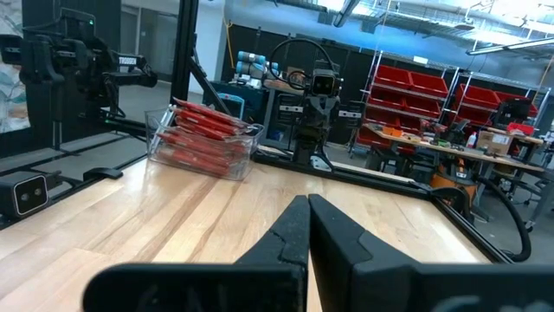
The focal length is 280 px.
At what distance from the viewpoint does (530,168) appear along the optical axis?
2.790 m

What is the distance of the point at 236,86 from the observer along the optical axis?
8.371ft

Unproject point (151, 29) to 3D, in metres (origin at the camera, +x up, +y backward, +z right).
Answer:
(1.810, -3.927, -1.800)

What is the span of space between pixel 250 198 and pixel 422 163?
8.916ft

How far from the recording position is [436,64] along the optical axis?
12.603 feet

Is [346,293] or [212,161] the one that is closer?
[346,293]

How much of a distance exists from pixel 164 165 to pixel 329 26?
4.405m

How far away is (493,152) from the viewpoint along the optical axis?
2.922m

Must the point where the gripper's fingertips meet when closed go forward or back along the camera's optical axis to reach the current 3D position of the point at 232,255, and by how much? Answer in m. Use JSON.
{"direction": "forward", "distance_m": 0.265}

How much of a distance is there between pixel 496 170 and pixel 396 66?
1887 millimetres

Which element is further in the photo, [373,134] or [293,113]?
[373,134]

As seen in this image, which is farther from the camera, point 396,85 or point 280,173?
point 396,85

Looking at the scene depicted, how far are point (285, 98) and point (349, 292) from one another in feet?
1.786

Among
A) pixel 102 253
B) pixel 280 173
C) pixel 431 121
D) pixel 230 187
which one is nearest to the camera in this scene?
pixel 102 253

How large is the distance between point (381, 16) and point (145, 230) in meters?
4.782

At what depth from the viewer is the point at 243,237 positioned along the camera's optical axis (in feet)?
1.366

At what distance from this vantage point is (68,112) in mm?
2694

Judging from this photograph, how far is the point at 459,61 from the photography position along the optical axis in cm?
407.2

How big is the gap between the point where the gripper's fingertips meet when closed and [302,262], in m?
0.051

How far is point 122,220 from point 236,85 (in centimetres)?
228.6

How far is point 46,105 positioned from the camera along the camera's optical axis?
7.806 feet

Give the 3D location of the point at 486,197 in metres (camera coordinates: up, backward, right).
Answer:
(-0.454, -3.133, 2.353)

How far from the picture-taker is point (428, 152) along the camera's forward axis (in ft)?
9.669

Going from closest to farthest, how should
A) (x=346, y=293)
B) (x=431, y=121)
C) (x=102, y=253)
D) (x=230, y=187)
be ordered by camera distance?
(x=346, y=293)
(x=102, y=253)
(x=230, y=187)
(x=431, y=121)

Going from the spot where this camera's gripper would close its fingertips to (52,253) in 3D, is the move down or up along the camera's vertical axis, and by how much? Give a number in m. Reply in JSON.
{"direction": "down", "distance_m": 0.090}

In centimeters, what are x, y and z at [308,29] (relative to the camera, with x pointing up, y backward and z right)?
(200.3, -439.4, 48.0)

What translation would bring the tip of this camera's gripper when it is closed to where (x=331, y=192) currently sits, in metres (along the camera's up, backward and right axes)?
(-0.066, -0.550, 0.114)
